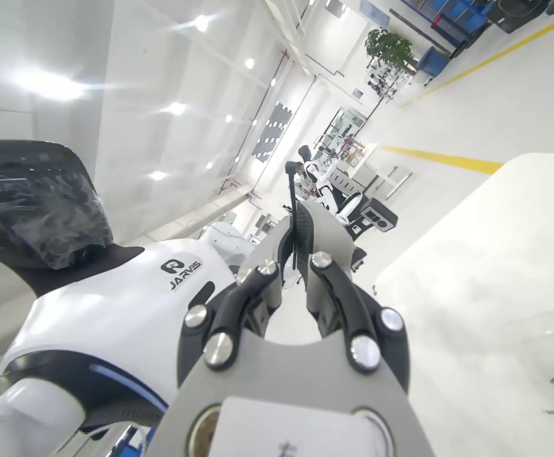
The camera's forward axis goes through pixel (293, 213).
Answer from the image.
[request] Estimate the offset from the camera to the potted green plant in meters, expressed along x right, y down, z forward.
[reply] (2.114, -3.642, 4.248)
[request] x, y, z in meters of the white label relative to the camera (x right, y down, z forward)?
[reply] (-0.010, 0.049, 0.044)
